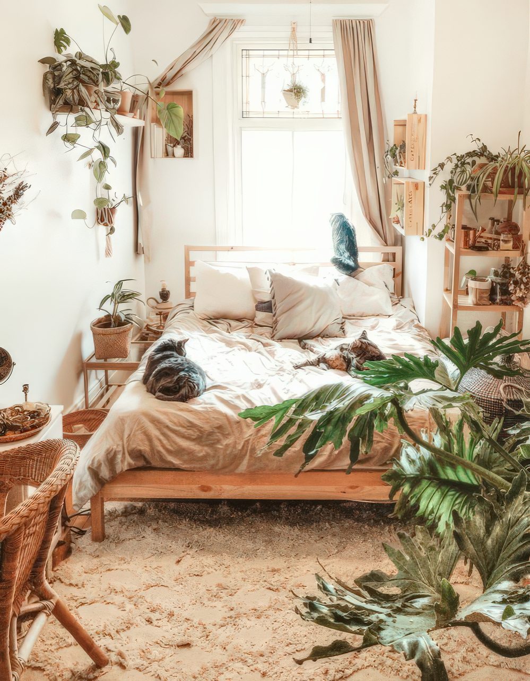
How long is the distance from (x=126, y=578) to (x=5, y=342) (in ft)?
3.78

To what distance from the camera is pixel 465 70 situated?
3846mm

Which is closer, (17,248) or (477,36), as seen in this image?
(17,248)

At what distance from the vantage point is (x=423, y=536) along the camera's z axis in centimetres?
177

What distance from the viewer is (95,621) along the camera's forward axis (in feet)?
7.72

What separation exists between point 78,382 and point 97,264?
0.78 m

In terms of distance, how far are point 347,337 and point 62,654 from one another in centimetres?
243

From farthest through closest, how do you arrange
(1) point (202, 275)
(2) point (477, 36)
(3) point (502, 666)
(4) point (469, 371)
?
1. (1) point (202, 275)
2. (2) point (477, 36)
3. (4) point (469, 371)
4. (3) point (502, 666)

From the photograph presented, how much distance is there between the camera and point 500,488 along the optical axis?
60.8 inches

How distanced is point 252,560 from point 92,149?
236 centimetres

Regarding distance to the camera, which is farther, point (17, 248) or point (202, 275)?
point (202, 275)

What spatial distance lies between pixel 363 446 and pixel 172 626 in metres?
1.21

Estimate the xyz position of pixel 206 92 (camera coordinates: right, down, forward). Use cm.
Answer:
(-43, -184, 497)

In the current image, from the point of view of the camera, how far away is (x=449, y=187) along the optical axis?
3.85 metres

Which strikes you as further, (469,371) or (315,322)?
(315,322)

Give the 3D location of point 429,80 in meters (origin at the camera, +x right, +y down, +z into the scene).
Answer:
(0.98, -1.56, 4.00)

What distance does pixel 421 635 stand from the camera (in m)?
1.28

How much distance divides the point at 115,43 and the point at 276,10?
1156 mm

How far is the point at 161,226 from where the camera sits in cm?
521

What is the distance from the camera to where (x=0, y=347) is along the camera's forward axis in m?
2.58

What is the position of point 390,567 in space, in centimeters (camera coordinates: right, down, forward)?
(50, 90, 264)

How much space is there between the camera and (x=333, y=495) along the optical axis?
112 inches

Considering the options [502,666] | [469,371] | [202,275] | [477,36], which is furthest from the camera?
[202,275]
